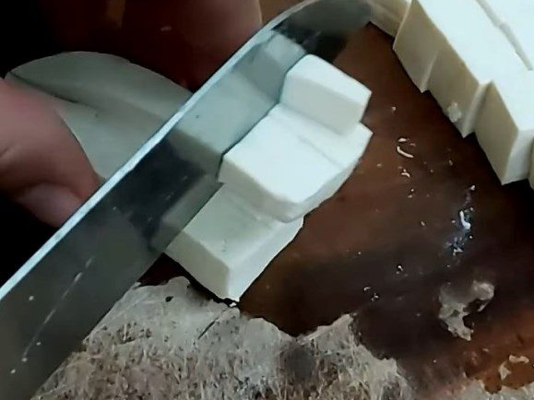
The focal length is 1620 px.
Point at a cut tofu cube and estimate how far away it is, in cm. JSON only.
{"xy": [230, 244], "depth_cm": 35.0}
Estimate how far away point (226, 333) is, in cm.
35.7
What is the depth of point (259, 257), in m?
0.356
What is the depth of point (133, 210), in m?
0.321
